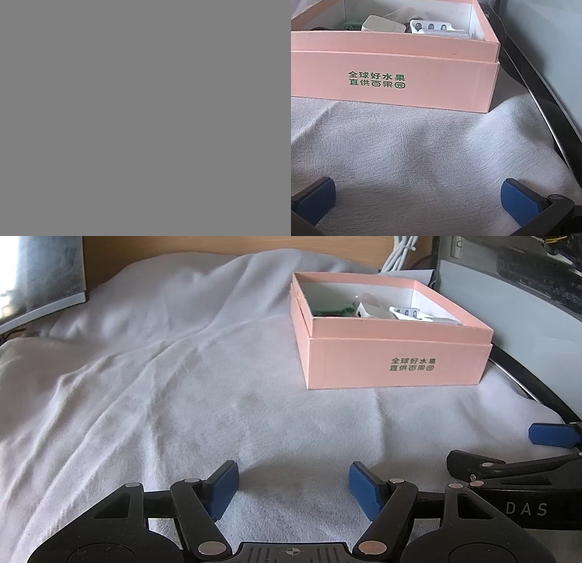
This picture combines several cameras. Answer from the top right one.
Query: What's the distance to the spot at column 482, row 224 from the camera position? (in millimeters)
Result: 142 millimeters, roughly.
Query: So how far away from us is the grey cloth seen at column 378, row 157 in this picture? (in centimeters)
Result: Roughly 17.8 centimeters.
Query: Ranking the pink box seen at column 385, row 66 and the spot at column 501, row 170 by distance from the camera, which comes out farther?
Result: Probably the pink box seen at column 385, row 66.
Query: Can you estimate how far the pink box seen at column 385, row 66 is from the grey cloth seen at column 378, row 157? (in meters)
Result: roughly 0.076 meters
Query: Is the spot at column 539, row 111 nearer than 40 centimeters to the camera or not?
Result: yes
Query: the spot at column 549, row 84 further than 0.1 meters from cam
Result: yes
